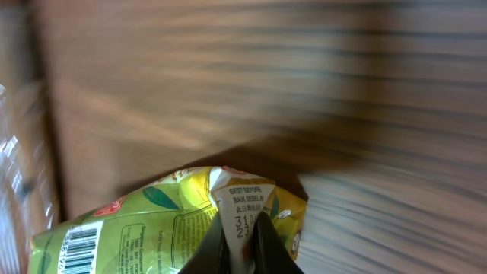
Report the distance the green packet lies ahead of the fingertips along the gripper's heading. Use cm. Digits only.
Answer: 0.8
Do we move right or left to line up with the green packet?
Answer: left
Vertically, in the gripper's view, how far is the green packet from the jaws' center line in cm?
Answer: down 1.5
